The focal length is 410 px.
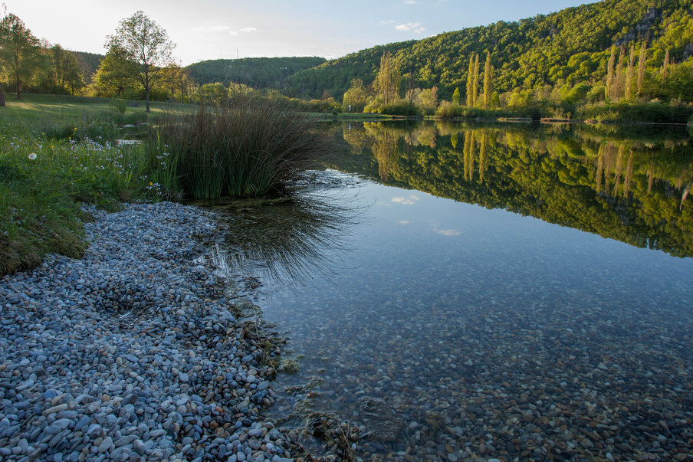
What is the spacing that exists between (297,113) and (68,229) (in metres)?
5.58

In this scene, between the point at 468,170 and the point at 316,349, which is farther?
the point at 468,170

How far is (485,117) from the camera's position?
58710 millimetres

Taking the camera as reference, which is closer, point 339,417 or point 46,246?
point 339,417

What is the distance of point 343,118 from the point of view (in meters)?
47.6

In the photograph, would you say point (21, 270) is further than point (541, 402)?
Yes

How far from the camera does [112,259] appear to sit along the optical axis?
465 cm

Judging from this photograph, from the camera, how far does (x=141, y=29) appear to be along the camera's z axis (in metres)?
39.2

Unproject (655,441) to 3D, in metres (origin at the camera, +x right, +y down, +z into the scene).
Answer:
(1.80, 1.22, 2.38)

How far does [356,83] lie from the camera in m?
76.5

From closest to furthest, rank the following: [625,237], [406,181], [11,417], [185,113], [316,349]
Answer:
[11,417]
[316,349]
[625,237]
[185,113]
[406,181]

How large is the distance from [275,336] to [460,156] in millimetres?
14511

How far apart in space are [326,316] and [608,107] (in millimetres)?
54132

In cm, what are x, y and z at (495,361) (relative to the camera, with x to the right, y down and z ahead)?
(115, 100, 318)

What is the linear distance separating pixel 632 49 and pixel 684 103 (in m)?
13.7

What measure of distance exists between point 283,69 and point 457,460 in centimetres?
1010

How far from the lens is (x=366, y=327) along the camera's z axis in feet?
12.2

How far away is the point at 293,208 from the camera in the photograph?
26.7 feet

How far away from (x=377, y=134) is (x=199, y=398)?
86.9 feet

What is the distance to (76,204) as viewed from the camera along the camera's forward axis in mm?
5842

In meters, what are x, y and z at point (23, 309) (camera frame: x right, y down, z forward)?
(-2.42, 0.58, 3.21)

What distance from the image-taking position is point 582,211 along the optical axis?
7.88 metres

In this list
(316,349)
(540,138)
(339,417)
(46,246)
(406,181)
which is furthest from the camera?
(540,138)
